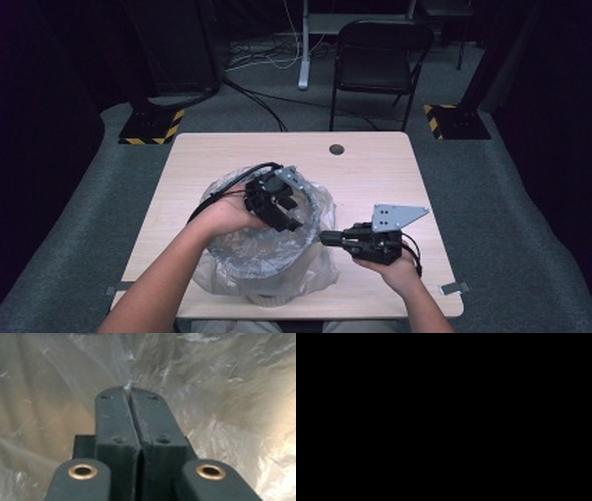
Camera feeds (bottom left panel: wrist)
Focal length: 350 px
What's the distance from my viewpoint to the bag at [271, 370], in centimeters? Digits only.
16.5
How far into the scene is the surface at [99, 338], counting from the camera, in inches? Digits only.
4.8
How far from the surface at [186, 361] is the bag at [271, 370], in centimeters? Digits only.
4.5
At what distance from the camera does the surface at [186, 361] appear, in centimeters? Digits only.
14.4
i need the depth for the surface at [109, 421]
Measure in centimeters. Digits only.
8.8
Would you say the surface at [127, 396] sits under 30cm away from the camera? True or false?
True.
